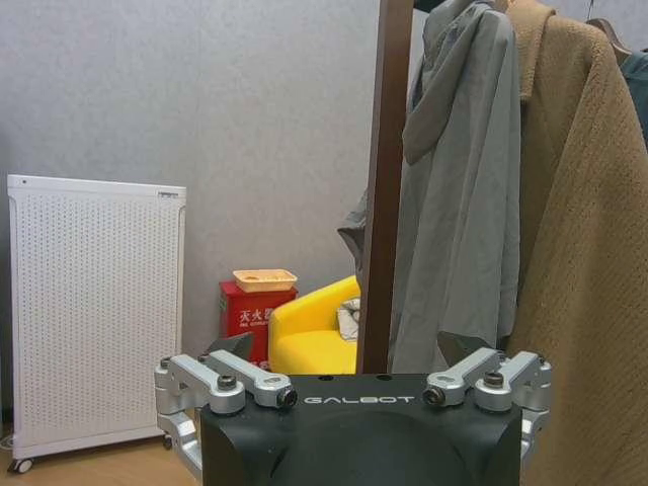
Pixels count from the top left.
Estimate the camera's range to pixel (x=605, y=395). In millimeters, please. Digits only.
305
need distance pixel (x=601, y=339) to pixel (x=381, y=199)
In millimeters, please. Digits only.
266
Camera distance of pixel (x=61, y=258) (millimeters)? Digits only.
1119
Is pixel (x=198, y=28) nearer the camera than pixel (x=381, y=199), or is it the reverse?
pixel (x=381, y=199)
